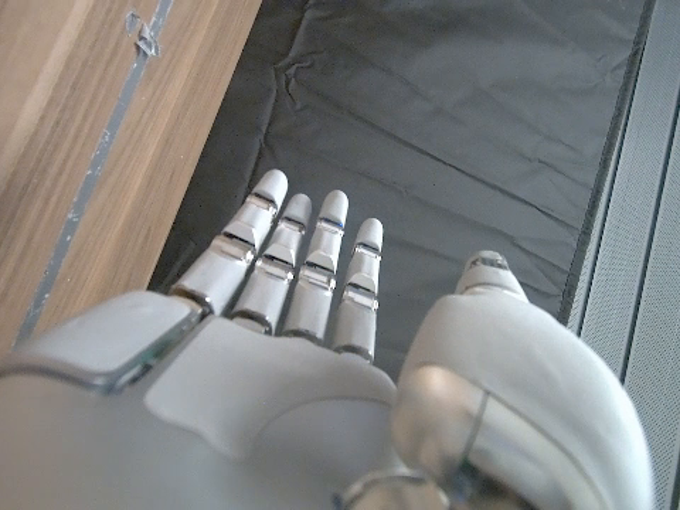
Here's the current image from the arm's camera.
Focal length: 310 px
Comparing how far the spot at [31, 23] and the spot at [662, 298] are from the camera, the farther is the spot at [662, 298].
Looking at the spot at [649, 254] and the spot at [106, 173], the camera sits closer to the spot at [106, 173].
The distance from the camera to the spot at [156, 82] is 30.7 centimeters.
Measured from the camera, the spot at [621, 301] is 129.4 centimeters away.
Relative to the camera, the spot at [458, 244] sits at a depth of 67.1 centimeters.
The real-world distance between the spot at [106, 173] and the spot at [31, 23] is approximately 12.8 centimeters.
